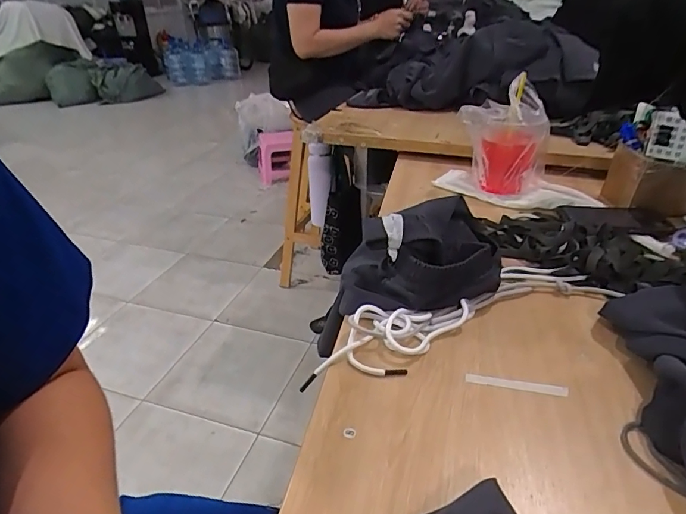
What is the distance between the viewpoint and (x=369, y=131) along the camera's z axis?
1064 millimetres

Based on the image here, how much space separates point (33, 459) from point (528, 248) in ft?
2.035

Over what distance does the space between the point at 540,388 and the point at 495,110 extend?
0.531 meters

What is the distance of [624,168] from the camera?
77.0 centimetres

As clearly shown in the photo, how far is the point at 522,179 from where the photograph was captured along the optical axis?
82.0 cm

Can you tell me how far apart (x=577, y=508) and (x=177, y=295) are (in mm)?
1808

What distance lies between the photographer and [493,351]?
0.502 meters

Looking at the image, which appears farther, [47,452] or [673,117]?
[673,117]

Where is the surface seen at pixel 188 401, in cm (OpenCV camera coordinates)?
(-47.7, 44.5, 140.1)

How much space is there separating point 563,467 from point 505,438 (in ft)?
0.161

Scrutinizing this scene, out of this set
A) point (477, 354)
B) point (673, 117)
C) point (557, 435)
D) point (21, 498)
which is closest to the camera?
point (21, 498)

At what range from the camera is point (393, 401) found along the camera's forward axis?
1.453 feet

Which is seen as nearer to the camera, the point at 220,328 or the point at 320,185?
the point at 320,185

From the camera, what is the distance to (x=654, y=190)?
745mm

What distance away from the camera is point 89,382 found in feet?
1.071

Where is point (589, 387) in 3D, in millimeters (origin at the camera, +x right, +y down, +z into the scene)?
(248, 131, 457)

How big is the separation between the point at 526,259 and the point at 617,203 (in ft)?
0.967

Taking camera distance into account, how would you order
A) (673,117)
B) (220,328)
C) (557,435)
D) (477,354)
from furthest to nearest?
1. (220,328)
2. (673,117)
3. (477,354)
4. (557,435)

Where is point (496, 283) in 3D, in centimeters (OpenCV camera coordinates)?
(19.4, 3.3, 57.4)

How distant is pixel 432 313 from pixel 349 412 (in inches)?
6.59

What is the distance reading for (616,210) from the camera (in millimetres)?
758

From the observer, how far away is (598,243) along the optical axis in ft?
2.019

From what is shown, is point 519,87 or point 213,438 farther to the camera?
point 213,438
